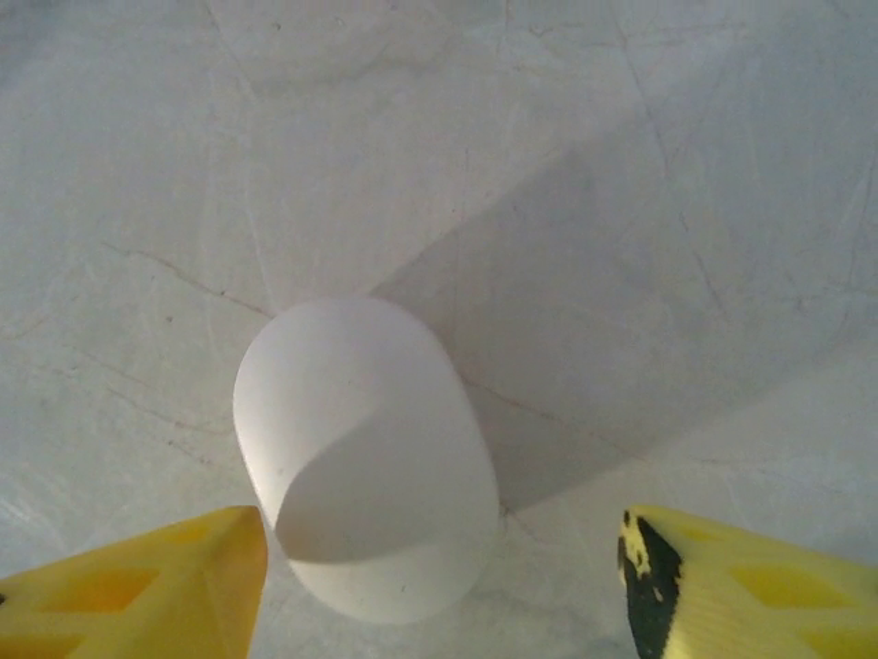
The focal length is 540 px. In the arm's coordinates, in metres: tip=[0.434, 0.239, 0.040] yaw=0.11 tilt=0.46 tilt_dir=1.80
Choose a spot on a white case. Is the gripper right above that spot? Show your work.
White case: pixel (362, 455)
Where the gripper would land: (441, 534)
Gap right in the image ≈ -0.013 m
Gap up in the image ≈ 0.015 m
Image right, in the arm's axes = (cos(yaw), sin(yaw)) = (cos(0.11), sin(0.11)) = (0.994, 0.110)
Image up, in the arm's axes = (-sin(yaw), cos(yaw)) = (-0.110, 0.994)
Move = gap right × image right + gap up × image up = -0.013 × (0.994, 0.110) + 0.015 × (-0.110, 0.994) = (-0.015, 0.013) m
New position = tip + move = (0.434, 0.239) + (-0.015, 0.013) = (0.419, 0.252) m
Distance to move = √((-0.015)² + 0.013²) = 0.01985 m
Lined up (within 0.02 m)? 0.01985 < 0.02, so yes
